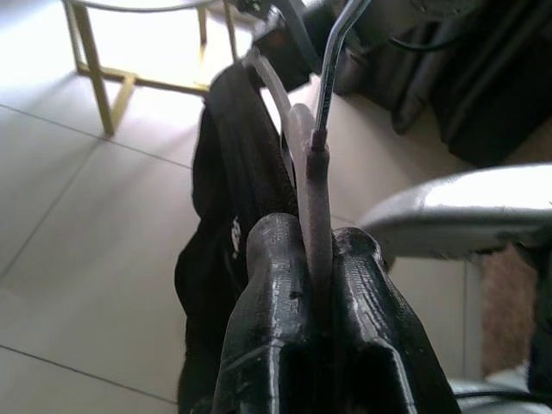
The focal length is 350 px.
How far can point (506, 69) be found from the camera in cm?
102.0

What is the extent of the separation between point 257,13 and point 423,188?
32.2 centimetres

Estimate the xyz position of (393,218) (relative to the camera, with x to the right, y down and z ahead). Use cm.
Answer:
(16.1, 1.7, 48.6)

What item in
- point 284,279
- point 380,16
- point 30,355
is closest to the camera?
point 284,279

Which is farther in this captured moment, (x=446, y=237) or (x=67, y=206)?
(x=67, y=206)

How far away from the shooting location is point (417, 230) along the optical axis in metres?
0.459

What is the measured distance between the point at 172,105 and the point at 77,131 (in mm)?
272

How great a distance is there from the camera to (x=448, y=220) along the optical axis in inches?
16.33

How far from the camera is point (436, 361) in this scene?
6.0 centimetres

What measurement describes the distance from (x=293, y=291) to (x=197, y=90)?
43.57 inches

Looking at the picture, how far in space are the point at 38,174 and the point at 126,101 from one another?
31.3cm

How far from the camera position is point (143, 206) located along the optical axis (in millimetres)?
902

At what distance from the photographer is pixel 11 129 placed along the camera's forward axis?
3.079 ft

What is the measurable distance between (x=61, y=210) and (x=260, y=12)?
841 millimetres

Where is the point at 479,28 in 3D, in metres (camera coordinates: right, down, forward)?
(0.576, -0.510, 0.986)

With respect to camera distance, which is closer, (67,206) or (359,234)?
(359,234)

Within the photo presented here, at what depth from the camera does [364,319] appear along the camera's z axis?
2.37 inches

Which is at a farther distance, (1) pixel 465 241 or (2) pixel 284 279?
(1) pixel 465 241

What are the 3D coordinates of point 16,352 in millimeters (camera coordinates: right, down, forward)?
(-534, 298, 707)

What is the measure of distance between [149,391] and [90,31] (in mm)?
774

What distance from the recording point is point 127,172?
0.929 meters

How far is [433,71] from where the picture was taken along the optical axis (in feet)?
3.703

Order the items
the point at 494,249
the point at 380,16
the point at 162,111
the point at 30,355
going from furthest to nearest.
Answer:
the point at 162,111 → the point at 30,355 → the point at 494,249 → the point at 380,16
